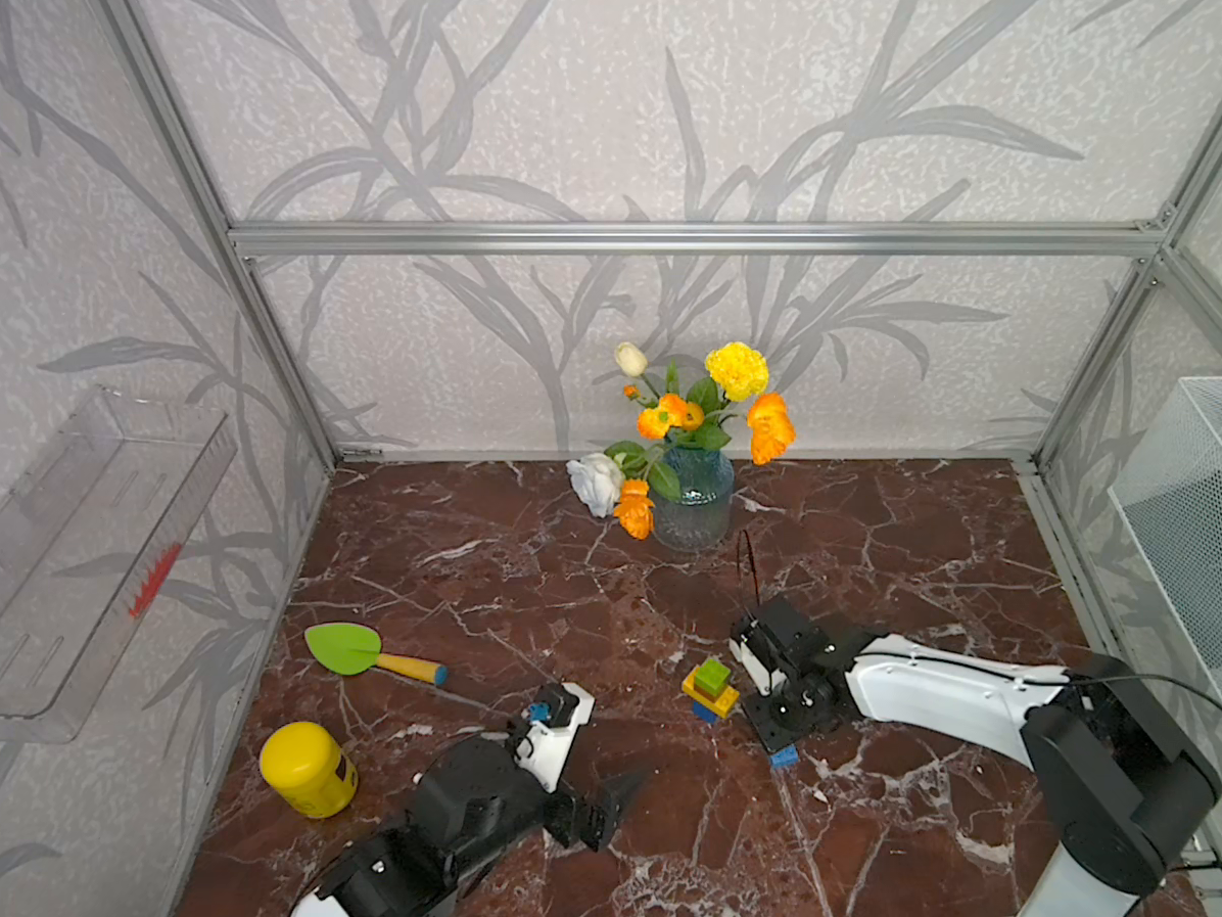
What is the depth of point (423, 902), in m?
0.576
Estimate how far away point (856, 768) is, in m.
0.904
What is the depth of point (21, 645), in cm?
63.6
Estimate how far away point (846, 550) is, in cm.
112.3
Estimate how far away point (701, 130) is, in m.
0.884
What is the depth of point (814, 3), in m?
0.787
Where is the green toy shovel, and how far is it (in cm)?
(343, 648), 100.4 cm
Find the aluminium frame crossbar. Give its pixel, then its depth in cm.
(239, 242), 95.0 cm
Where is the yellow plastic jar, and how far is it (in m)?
(302, 762), 0.799 m
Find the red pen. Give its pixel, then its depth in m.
(151, 584), 0.680 m
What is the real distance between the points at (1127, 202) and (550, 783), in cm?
97.7
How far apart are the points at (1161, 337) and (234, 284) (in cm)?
122.9
